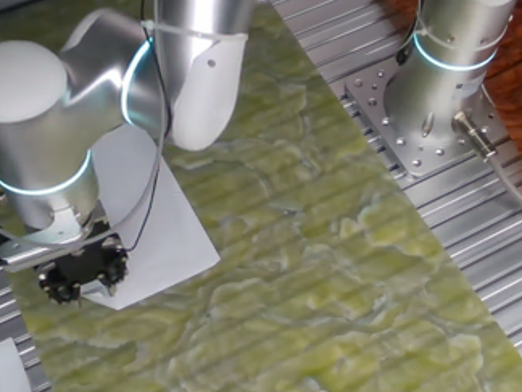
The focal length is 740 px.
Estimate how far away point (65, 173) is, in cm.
74.2
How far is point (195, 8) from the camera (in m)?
0.67
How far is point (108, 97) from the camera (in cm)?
71.6
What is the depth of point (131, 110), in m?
0.73
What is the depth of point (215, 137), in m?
0.76
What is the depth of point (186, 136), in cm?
72.0
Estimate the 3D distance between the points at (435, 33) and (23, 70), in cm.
62.3
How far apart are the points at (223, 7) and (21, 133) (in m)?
0.21
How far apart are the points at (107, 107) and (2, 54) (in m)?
0.12
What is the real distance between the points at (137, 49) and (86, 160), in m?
0.14
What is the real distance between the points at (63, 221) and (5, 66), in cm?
21.4
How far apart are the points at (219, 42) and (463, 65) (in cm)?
50.6
